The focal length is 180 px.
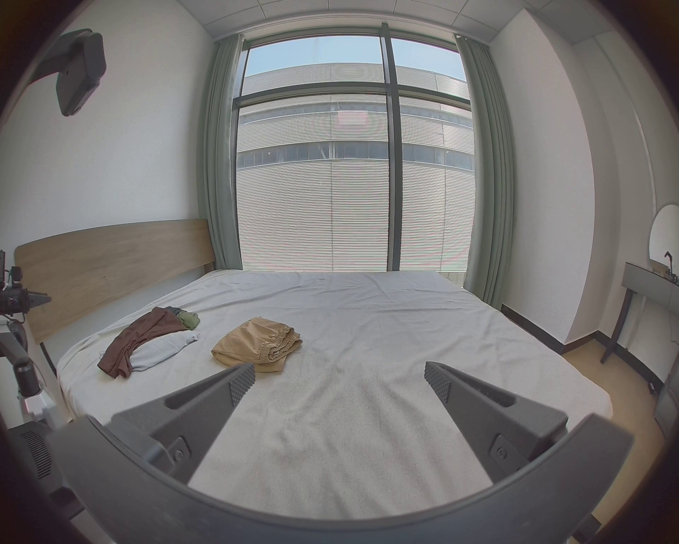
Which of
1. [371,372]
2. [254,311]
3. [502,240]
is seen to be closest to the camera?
[371,372]

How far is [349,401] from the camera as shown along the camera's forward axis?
36.5cm

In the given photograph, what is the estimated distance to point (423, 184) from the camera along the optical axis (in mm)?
1317

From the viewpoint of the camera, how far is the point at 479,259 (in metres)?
1.299

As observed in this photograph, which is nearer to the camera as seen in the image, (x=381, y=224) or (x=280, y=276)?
(x=280, y=276)

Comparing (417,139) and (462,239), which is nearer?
(417,139)

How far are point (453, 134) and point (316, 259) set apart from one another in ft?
5.375

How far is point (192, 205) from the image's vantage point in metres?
1.275

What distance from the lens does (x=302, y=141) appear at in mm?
1352

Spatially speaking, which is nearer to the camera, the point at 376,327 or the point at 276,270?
the point at 376,327

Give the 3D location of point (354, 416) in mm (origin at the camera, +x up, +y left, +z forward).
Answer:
(-306, -32, 328)

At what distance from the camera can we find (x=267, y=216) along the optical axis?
59.44 inches

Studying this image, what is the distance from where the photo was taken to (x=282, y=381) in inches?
16.85

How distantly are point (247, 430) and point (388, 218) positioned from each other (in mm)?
1560

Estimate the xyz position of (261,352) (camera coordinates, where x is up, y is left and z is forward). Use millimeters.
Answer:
(-228, 220, 472)

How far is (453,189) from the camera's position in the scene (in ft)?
4.251

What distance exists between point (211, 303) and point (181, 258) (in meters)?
0.609

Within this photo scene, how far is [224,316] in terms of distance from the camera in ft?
2.427

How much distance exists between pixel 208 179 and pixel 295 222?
34.40 inches

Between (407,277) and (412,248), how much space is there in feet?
1.024

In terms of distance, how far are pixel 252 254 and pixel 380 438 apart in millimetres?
1640

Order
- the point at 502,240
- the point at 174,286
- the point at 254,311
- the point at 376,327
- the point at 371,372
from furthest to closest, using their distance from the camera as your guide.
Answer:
1. the point at 502,240
2. the point at 174,286
3. the point at 254,311
4. the point at 376,327
5. the point at 371,372

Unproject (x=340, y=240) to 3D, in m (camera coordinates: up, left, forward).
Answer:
(0.268, -0.008, 1.543)
